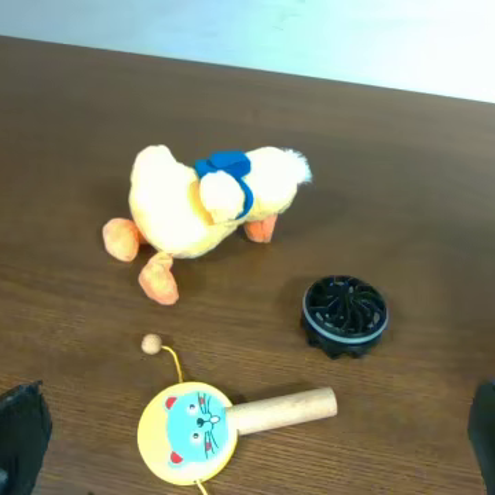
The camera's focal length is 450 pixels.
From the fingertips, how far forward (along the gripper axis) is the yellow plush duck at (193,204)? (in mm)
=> The yellow plush duck at (193,204): 193 mm.
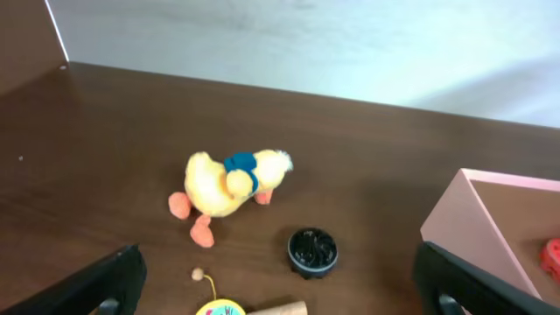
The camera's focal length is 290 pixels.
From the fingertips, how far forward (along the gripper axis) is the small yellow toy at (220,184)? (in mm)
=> The small yellow toy at (220,184): 189 mm.
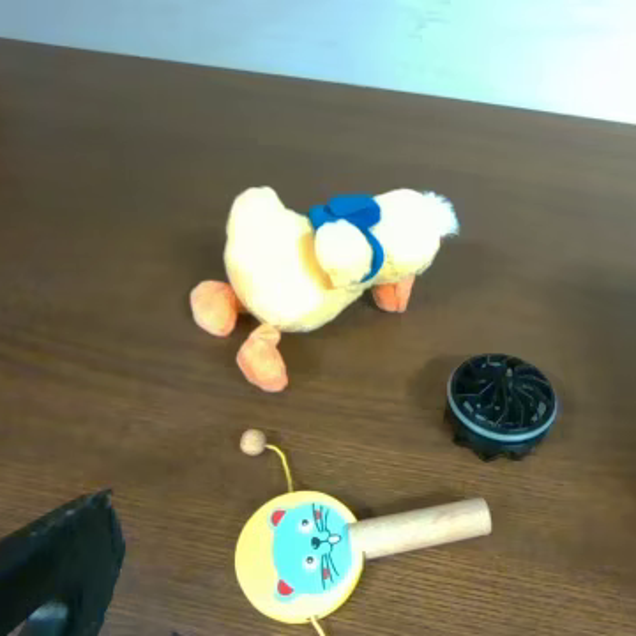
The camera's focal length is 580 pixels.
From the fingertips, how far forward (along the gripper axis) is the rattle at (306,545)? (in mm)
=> The rattle at (306,545): 90 mm.
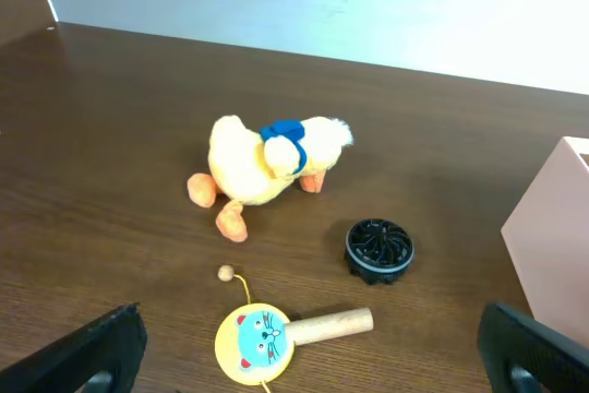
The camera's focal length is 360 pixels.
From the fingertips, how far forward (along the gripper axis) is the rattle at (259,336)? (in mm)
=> The rattle at (259,336): 89 mm.
